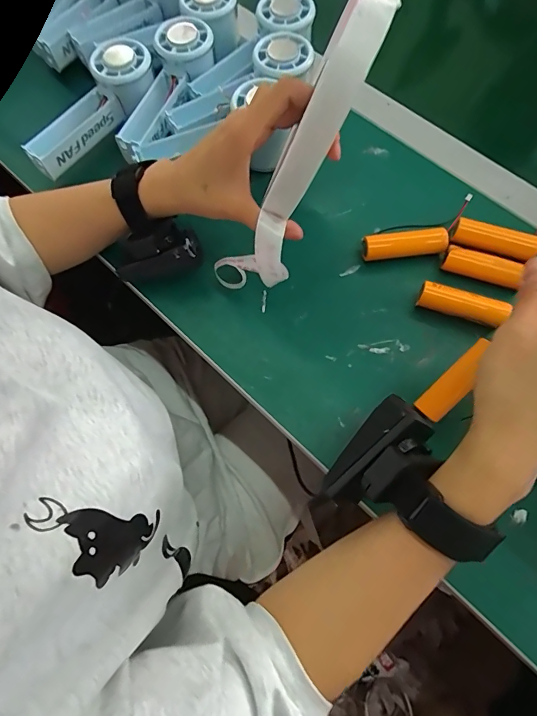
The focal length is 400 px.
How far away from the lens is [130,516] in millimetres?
219

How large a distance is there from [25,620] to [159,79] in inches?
17.79

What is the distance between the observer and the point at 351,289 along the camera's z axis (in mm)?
363

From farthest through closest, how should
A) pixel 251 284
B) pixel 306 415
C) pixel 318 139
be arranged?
1. pixel 251 284
2. pixel 306 415
3. pixel 318 139

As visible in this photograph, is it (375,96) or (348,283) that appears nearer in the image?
(348,283)

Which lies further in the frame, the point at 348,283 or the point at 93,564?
the point at 348,283

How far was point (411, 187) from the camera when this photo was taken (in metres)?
0.391

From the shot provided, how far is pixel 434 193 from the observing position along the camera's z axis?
38.5 cm

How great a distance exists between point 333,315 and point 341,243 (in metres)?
0.075

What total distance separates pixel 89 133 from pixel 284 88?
0.235 m

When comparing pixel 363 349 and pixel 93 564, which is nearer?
pixel 93 564

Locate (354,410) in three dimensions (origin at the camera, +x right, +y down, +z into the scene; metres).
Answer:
(0.069, 0.043, 0.327)

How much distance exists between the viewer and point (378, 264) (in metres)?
0.367

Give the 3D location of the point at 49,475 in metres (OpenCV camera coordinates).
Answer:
(-0.111, 0.060, 0.204)

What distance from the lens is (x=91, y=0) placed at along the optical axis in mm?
447

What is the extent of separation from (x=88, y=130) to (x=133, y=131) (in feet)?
0.177

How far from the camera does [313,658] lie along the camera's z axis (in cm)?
22.4

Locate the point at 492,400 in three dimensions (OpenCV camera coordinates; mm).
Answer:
(116, 22, 208)

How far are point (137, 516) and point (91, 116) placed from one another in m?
0.373

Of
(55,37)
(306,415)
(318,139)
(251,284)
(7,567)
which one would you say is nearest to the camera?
(7,567)

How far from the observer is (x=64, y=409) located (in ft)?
0.779

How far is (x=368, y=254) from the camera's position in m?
0.361

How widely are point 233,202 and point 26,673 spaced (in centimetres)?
27.3
